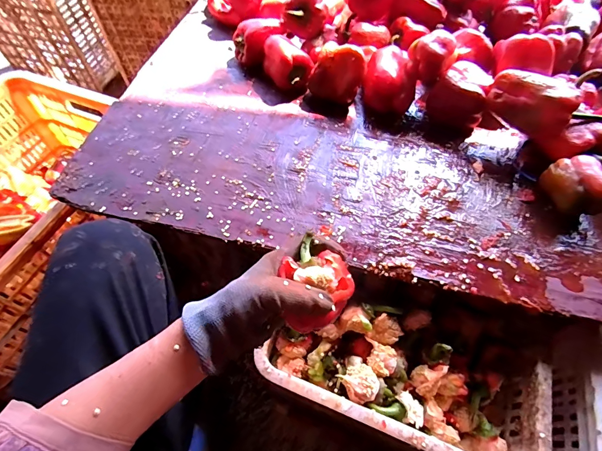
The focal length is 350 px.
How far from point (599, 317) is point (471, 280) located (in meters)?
0.148

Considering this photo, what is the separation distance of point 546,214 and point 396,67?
311 millimetres

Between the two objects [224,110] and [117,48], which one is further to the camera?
[117,48]

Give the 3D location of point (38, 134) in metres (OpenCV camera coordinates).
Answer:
(-0.613, -0.212, 0.812)

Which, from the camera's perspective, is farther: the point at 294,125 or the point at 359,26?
the point at 359,26

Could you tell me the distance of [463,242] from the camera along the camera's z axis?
455 millimetres

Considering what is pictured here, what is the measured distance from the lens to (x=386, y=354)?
1.419ft

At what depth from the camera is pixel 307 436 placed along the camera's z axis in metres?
0.635

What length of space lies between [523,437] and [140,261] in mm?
496

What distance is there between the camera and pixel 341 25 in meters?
0.678

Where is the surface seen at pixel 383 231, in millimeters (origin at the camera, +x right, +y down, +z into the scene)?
(109, 8, 462)

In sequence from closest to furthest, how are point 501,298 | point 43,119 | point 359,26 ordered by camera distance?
point 501,298, point 359,26, point 43,119

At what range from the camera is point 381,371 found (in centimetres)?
42.8

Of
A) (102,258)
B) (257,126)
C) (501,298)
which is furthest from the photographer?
(257,126)

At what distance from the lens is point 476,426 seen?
458 mm

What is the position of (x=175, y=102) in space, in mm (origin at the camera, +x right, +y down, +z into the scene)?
(-212, -209, 588)

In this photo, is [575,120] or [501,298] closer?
[501,298]

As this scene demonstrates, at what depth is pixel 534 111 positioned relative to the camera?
480mm

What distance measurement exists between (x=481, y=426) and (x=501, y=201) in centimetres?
30.3

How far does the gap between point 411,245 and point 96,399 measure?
37.0 centimetres

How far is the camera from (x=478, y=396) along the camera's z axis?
46.4 cm

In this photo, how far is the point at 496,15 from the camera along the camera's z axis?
669 mm

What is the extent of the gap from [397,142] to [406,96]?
2.93 inches
